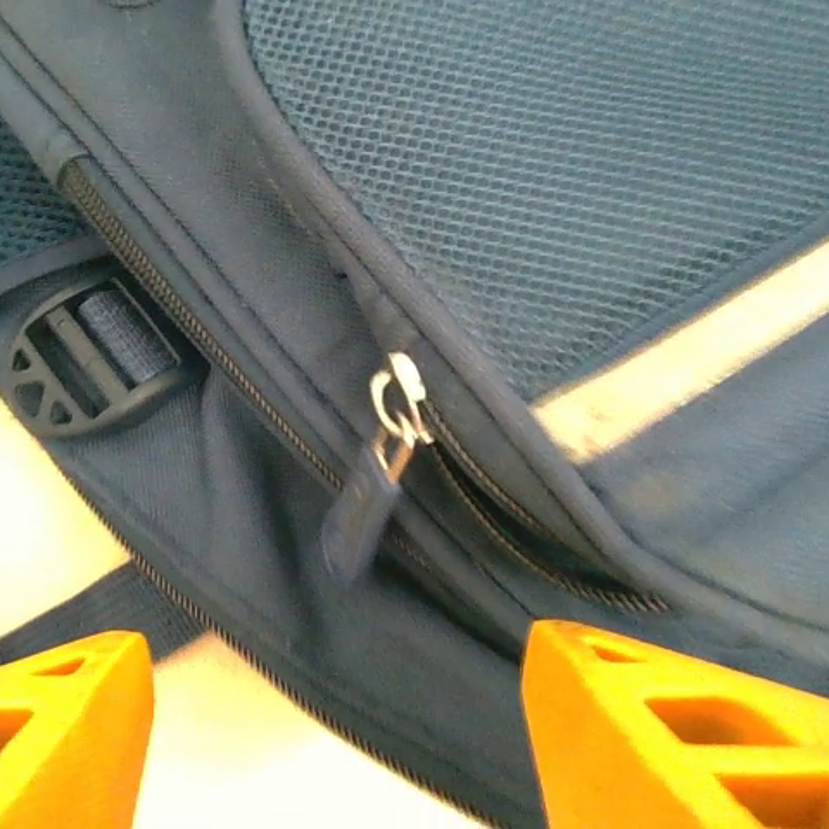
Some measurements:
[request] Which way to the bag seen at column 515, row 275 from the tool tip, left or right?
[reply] right
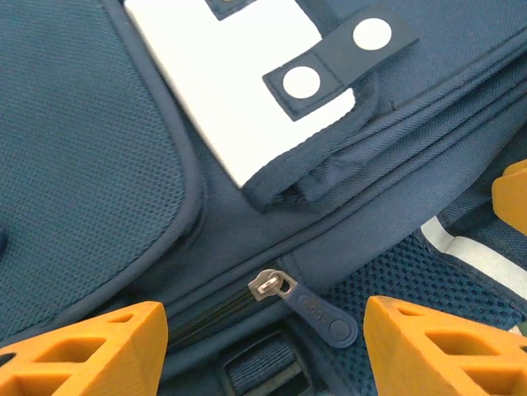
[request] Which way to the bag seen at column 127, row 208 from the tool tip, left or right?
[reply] left
